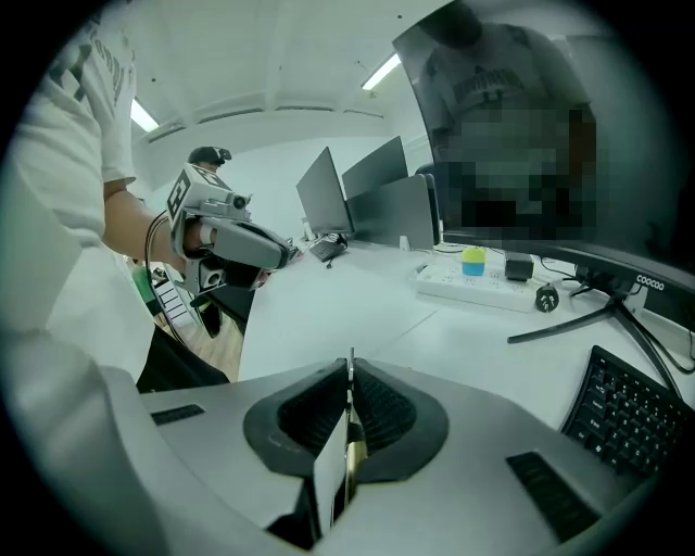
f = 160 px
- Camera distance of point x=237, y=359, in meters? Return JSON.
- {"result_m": 1.318}
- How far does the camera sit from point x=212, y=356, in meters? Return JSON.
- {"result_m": 1.398}
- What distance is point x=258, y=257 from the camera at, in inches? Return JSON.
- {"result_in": 6.0}
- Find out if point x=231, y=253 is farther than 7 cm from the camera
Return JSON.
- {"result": true}
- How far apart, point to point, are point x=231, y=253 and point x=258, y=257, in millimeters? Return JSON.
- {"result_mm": 32}
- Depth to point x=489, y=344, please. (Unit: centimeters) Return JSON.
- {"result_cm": 17.3}
